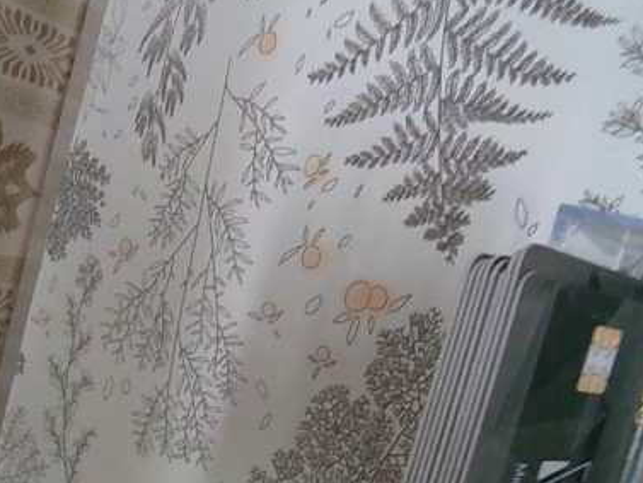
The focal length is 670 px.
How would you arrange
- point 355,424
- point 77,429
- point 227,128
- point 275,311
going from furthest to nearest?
point 77,429, point 227,128, point 275,311, point 355,424

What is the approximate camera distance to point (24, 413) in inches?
12.38

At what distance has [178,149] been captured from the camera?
0.945 feet

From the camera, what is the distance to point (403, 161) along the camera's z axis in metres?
0.24

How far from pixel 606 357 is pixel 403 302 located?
12.1 centimetres

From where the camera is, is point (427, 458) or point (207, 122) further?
point (207, 122)

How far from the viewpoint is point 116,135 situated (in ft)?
1.01

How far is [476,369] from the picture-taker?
0.310 feet

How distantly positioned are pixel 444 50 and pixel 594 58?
0.05 m

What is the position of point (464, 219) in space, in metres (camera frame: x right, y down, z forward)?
(0.046, -0.007, 0.224)

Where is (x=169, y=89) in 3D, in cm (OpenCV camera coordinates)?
(-6.7, -6.7, 29.5)

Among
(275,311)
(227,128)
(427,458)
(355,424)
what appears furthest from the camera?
(227,128)

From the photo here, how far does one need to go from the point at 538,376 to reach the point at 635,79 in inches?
5.43

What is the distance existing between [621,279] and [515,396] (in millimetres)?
29

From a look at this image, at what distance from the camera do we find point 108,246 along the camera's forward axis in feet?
0.99

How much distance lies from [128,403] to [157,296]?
50 mm

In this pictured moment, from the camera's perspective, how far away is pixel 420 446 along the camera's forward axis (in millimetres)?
98

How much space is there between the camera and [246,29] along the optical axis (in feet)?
0.91

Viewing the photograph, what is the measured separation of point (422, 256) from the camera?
0.749ft

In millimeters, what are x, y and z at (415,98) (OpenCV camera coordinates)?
(31, -48, 238)

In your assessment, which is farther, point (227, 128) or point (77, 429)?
point (77, 429)

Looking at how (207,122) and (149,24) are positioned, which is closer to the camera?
(207,122)

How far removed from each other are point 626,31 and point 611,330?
0.13 m
